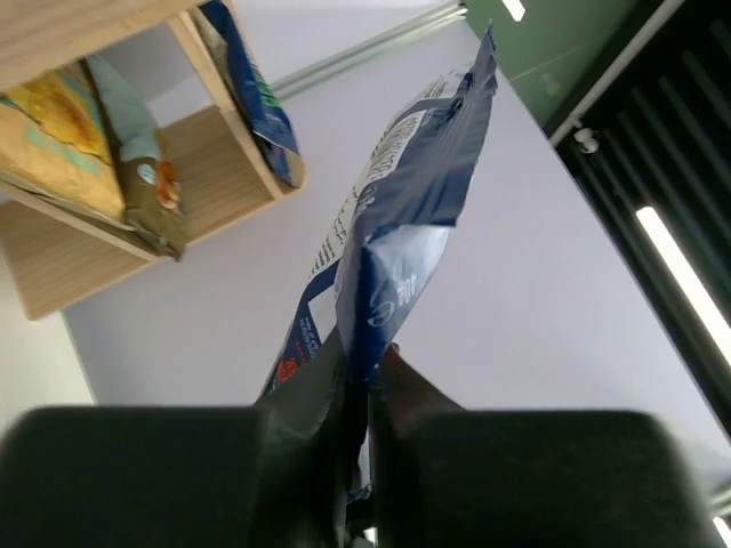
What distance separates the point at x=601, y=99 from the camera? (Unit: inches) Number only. 87.9
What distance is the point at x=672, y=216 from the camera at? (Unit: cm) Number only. 214.3
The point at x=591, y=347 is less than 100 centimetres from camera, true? yep
